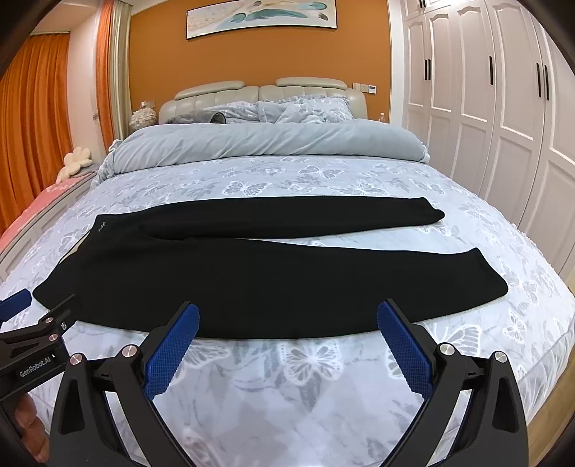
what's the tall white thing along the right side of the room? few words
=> a white wardrobe
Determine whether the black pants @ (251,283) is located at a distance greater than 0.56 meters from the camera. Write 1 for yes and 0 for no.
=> 0
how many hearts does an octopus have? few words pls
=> three hearts
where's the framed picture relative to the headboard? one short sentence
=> The framed picture is on the wall above the headboard.
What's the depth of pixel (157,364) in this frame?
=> 0.065 meters.
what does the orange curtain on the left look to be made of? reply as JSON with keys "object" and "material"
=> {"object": "orange curtain", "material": "fabric"}
